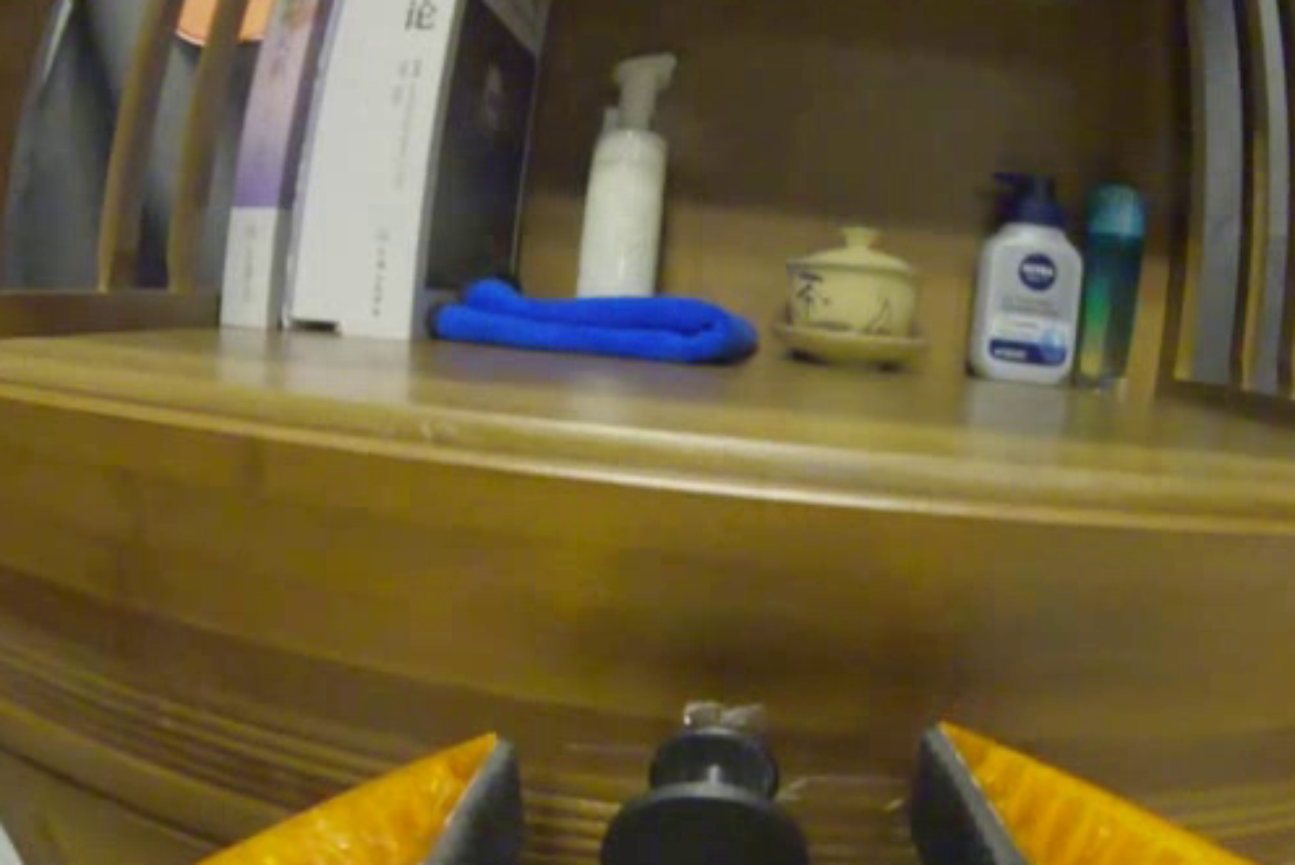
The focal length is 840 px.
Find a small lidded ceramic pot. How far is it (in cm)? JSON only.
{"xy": [852, 291], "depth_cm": 42.6}
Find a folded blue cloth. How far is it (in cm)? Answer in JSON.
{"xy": [593, 322], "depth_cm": 36.6}
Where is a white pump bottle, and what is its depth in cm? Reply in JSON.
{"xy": [625, 181], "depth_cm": 45.4}
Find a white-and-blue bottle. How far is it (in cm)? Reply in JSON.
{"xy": [1027, 286], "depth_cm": 46.2}
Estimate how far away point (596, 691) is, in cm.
16.6
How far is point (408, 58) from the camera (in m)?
0.331
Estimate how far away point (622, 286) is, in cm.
45.7
